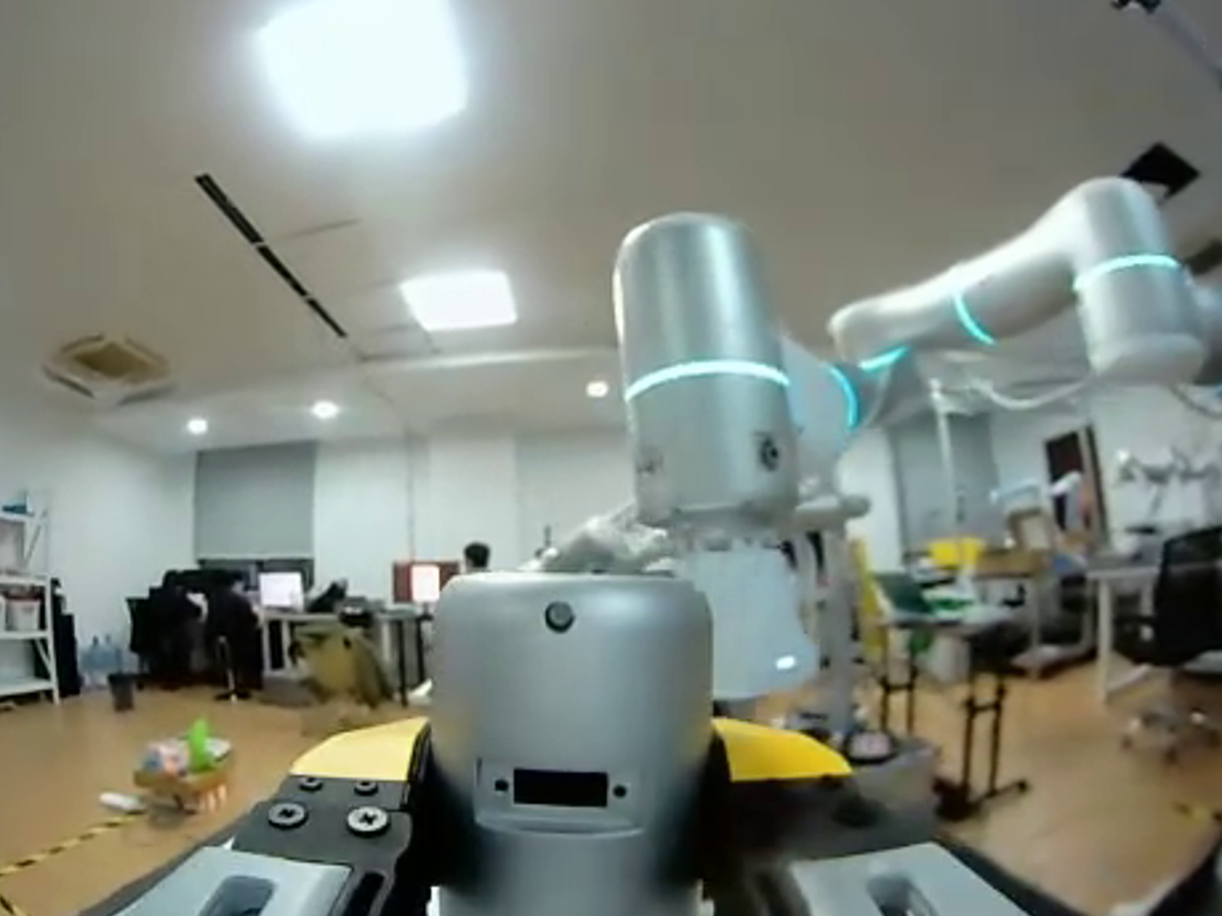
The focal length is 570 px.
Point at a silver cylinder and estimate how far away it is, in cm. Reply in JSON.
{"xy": [701, 342], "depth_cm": 29.6}
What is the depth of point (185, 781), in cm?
165.3
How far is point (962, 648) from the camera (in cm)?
303.1
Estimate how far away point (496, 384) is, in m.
4.317
